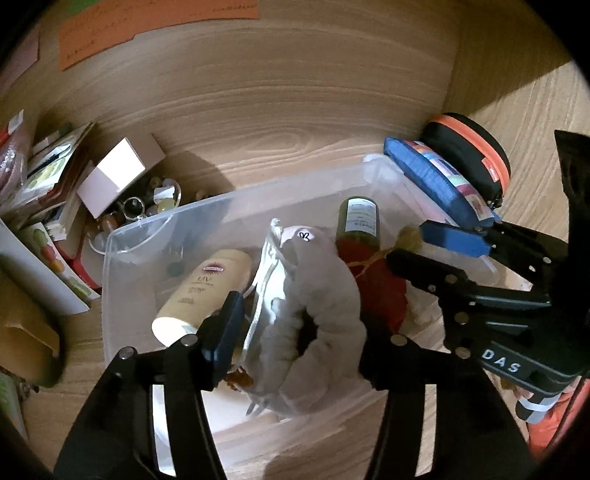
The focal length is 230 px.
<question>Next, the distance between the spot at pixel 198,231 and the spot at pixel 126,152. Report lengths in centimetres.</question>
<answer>around 9.1 cm</answer>
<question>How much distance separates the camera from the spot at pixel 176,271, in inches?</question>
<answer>around 7.7 in</answer>
